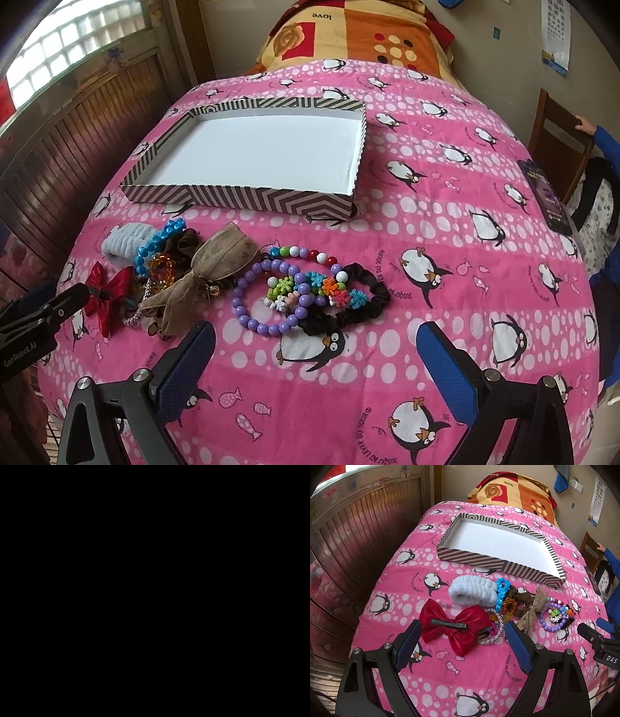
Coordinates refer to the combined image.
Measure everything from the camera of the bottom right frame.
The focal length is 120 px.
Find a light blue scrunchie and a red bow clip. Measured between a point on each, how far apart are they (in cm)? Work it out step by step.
Light blue scrunchie: at (473, 593), depth ≈ 17.8 cm
Red bow clip: at (455, 629), depth ≈ 16.3 cm
Gap in the image plane ≈ 5.8 cm
Depth gap = 17.8 - 16.3 = 1.5 cm
Total distance = √(gap in the image plane² + depth gap²) = √(5.8² + 1.5²) = 6.0 cm
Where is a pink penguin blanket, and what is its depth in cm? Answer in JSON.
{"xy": [465, 674], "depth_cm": 14.4}
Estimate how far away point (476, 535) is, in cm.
33.4
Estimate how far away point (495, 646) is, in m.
0.171
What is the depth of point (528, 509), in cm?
45.9
